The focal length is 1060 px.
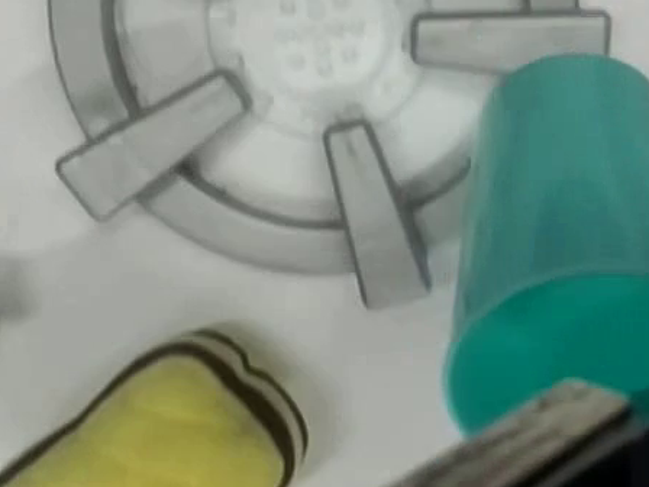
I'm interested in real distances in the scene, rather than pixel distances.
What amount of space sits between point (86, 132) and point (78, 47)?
2.2cm

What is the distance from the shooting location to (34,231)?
0.312 metres

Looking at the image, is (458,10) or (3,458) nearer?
(458,10)

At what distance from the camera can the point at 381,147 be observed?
0.285m

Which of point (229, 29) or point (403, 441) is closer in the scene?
point (229, 29)

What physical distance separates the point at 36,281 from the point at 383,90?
0.111m

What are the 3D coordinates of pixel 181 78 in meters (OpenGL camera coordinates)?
(-0.036, 0.043, -0.294)

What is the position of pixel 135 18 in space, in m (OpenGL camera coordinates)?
(-0.046, 0.058, -0.290)

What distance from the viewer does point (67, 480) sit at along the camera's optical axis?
27.8 cm

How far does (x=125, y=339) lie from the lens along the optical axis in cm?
31.8

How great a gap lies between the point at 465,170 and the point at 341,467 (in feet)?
0.324

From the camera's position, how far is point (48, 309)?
1.045ft

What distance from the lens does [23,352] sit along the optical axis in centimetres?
32.3

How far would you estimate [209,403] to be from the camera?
0.903ft

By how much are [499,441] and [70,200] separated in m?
0.216

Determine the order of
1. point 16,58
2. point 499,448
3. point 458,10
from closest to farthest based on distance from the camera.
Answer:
1. point 499,448
2. point 458,10
3. point 16,58

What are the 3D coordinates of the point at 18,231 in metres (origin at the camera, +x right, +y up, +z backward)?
(-0.080, 0.003, -0.313)

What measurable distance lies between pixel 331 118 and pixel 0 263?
101 mm

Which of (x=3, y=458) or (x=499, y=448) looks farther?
(x=3, y=458)

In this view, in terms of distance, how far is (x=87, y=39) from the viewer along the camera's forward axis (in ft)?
0.948

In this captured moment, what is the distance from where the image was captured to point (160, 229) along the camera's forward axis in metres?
0.307

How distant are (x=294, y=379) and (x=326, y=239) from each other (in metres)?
0.045

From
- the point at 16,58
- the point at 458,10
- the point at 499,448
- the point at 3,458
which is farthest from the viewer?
the point at 3,458
